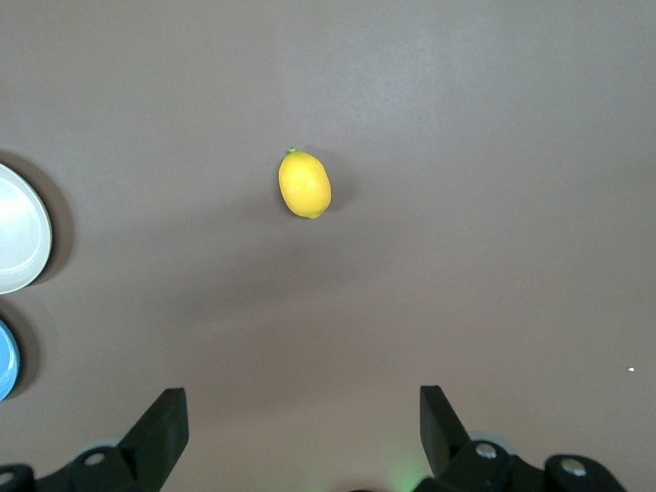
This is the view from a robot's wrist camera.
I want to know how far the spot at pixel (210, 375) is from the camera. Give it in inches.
24.6 in
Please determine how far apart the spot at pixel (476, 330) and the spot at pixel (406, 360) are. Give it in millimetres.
115 mm
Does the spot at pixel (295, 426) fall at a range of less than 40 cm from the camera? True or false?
false
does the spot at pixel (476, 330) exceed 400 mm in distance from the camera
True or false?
true
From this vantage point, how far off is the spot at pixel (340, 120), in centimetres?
52.1 cm
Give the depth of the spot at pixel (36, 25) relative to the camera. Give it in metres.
0.494 m
